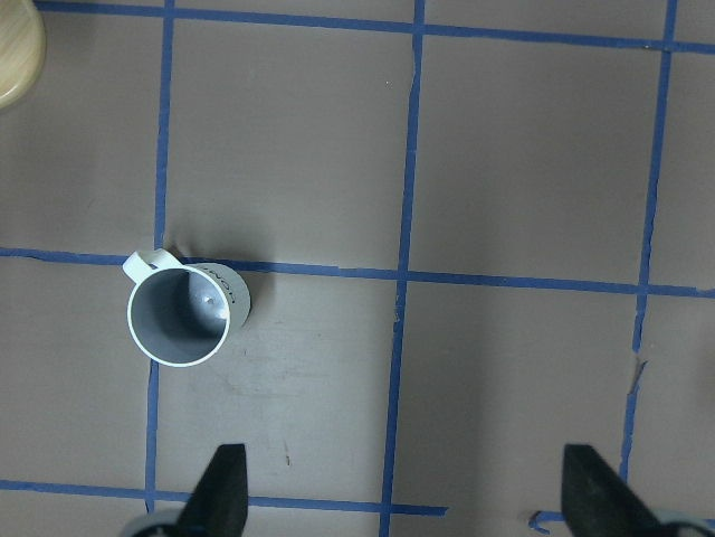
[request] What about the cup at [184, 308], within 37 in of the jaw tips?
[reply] Yes.
